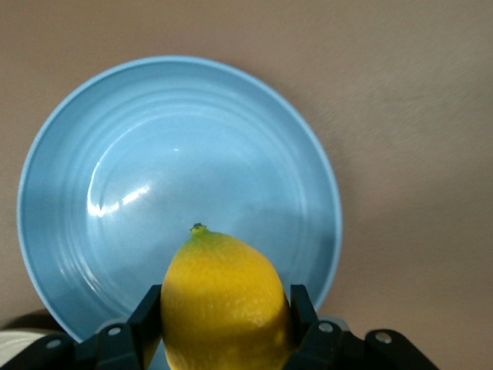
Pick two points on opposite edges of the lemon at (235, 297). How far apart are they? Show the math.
Physical span ~ 5.6 cm
Endpoints: (161, 297), (286, 297)
Span in the image = 286 - 161 = 125 px
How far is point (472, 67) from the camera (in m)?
0.180
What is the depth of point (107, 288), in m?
0.202
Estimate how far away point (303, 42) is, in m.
0.187
